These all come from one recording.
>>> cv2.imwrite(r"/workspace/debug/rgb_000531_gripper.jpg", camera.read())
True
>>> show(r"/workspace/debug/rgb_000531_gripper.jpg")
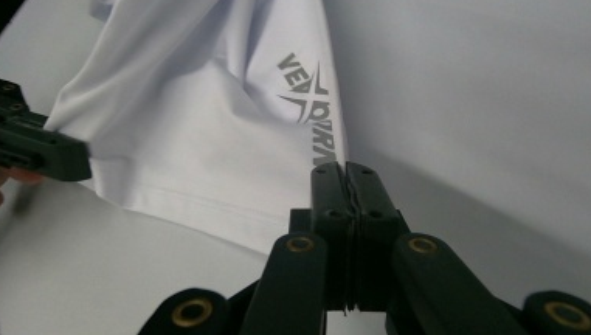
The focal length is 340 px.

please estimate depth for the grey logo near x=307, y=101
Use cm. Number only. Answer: 14.7
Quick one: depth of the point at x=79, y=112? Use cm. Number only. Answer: 17.7
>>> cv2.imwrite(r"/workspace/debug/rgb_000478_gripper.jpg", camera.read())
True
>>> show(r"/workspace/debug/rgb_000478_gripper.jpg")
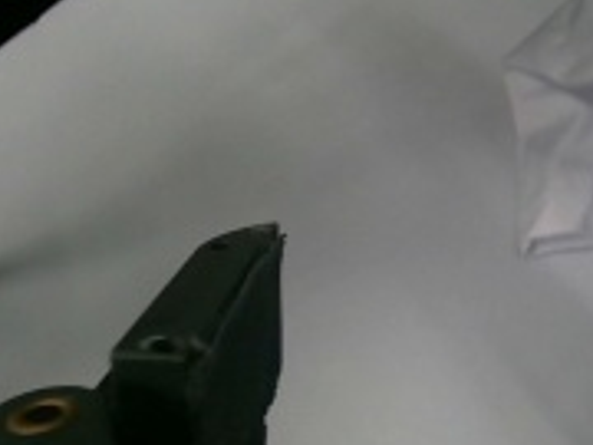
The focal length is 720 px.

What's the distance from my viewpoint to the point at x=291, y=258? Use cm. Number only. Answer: 22.8
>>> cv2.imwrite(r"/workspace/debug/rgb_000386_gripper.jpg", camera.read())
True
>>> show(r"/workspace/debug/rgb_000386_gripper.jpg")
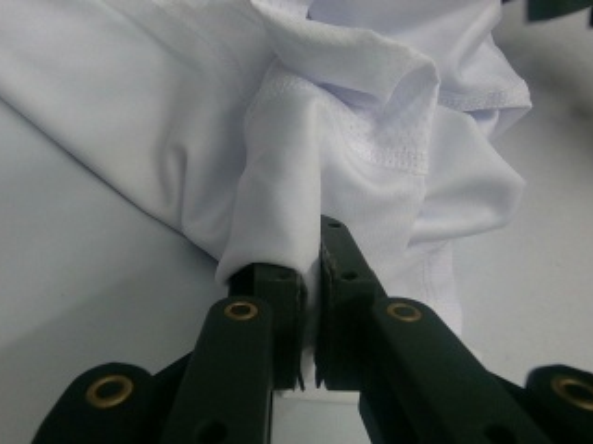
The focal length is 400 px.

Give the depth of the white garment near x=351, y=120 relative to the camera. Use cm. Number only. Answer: 11.7
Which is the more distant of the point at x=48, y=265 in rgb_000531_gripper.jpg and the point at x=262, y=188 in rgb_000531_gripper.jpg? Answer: point at x=48, y=265 in rgb_000531_gripper.jpg
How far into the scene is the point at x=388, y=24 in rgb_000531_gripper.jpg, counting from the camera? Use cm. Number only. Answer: 13.8
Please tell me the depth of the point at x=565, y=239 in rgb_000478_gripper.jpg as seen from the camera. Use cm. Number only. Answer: 18.1
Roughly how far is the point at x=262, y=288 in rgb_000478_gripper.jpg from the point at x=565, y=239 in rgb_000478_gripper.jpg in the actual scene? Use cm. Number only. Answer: 11.6
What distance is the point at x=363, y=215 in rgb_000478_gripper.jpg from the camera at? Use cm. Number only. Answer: 22.1
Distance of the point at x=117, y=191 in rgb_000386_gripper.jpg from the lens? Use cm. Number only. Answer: 11.3
